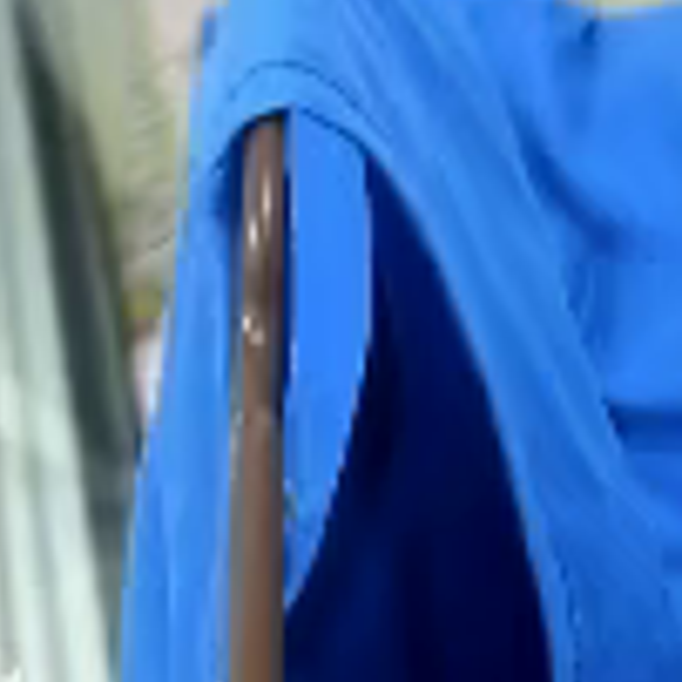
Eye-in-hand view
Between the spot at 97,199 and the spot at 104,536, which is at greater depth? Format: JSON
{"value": "spot at 97,199"}
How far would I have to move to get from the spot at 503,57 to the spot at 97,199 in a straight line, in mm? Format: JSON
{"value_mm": 210}
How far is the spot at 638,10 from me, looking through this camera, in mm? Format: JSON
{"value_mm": 664}
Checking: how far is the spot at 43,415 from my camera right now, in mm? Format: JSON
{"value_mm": 660}
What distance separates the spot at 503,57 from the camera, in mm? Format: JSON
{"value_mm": 660}
